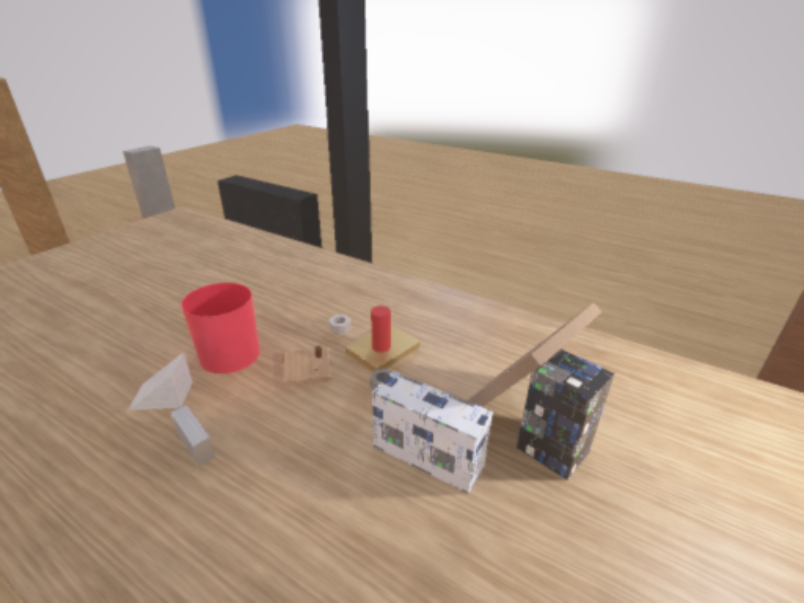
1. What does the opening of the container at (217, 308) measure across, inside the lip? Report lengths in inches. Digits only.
4
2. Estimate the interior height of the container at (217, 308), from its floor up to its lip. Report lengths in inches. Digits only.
4
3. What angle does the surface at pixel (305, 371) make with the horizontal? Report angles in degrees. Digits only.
2
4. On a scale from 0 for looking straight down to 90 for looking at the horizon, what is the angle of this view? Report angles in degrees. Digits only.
59
